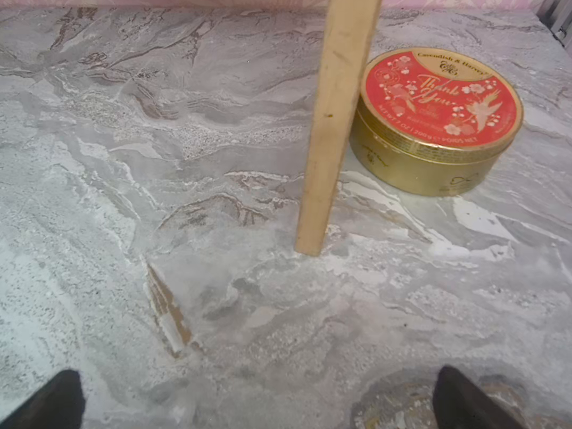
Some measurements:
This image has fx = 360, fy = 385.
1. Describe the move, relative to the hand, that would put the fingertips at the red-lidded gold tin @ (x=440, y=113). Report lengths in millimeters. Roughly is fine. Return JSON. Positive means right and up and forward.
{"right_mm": 112, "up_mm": 28, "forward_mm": 149}
